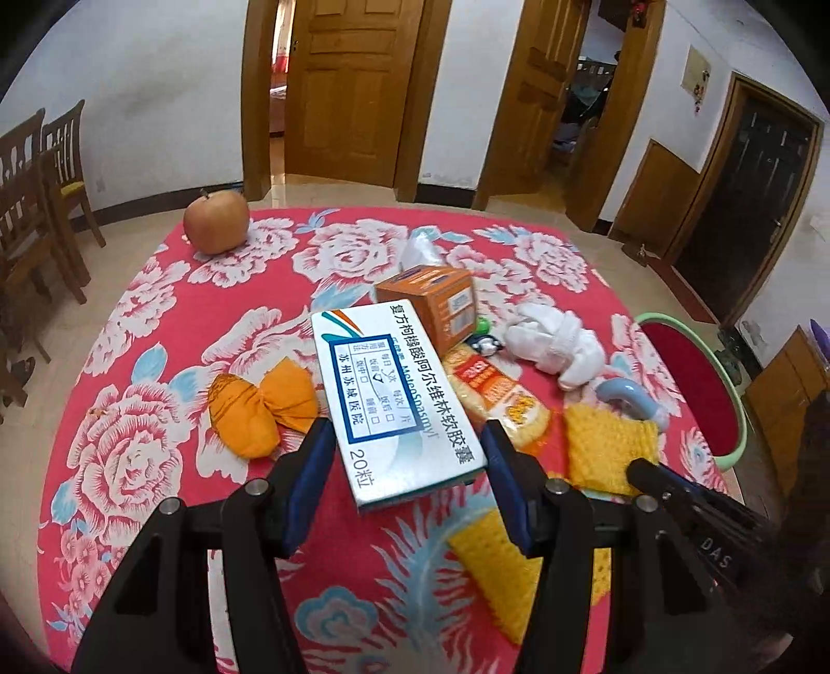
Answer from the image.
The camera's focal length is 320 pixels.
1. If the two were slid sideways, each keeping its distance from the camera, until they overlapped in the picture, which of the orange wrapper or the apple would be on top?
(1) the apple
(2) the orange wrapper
2
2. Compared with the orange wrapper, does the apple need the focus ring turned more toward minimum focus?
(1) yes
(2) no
2
